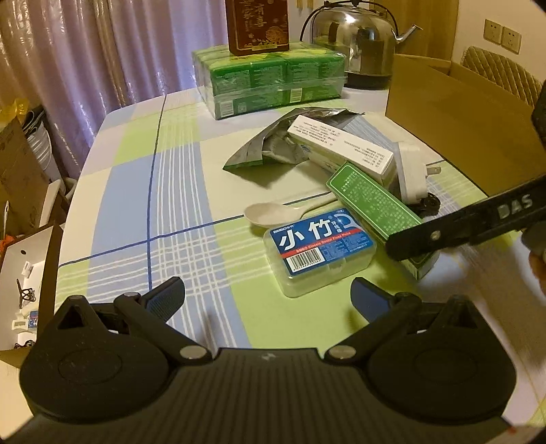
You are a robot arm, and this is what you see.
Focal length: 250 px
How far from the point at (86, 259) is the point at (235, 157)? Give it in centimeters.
around 21.7 cm
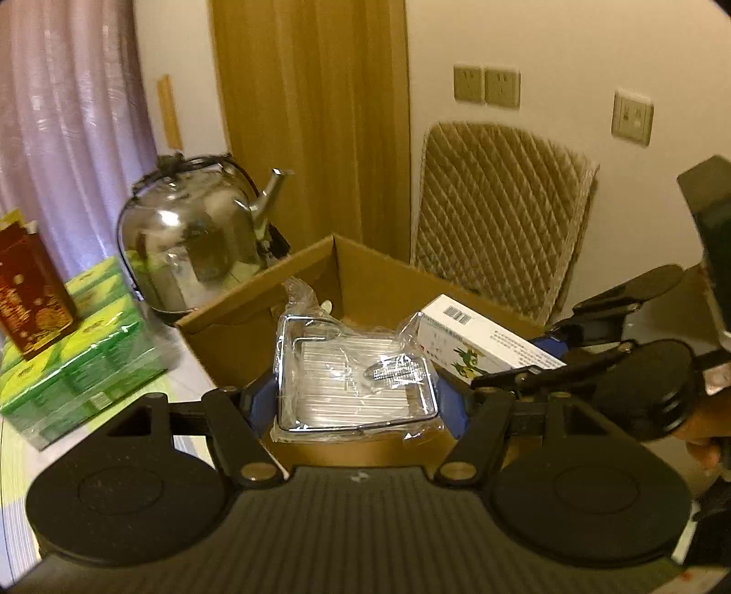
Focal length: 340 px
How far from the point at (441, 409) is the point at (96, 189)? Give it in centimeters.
around 142.4 cm
